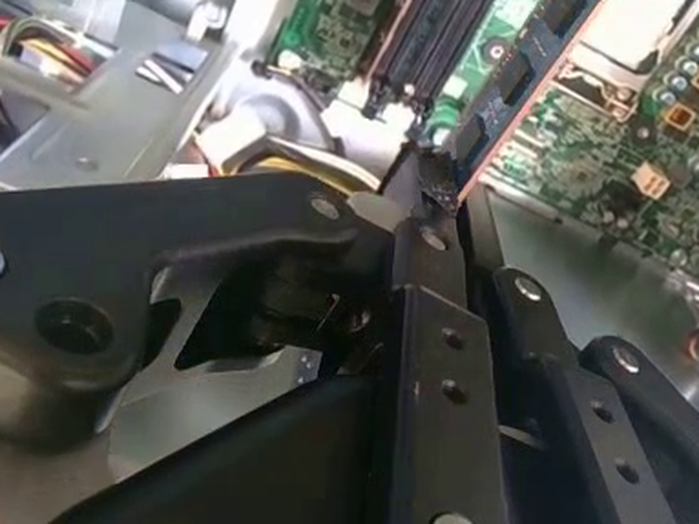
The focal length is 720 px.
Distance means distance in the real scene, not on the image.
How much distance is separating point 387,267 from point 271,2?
0.695ft

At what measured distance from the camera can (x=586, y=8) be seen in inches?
5.00

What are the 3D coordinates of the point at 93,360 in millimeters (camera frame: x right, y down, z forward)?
(-24, 9, 70)

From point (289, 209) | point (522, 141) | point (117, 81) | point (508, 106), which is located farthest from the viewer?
point (522, 141)

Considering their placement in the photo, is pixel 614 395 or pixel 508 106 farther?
pixel 508 106

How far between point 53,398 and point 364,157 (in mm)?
269

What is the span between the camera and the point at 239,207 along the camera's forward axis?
0.102 meters

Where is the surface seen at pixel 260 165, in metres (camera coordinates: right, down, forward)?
(-0.039, -0.043, 0.321)

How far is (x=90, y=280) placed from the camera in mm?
78

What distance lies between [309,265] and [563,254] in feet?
0.759

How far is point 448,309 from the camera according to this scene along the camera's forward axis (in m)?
0.098

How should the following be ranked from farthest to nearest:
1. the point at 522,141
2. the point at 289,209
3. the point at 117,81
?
the point at 522,141 > the point at 117,81 > the point at 289,209

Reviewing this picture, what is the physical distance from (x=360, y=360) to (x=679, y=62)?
0.805 feet

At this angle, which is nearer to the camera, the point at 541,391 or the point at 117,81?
the point at 541,391

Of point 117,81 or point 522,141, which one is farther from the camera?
point 522,141

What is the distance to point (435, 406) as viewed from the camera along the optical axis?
0.079m

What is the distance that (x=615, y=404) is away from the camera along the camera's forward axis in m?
0.093

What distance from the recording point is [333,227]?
10.9cm

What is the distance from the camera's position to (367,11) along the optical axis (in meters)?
0.276

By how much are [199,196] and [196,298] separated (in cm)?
1.5

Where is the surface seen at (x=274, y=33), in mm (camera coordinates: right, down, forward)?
(-31, -94, 298)

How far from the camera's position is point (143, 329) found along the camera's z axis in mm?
76

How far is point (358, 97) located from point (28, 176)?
150mm
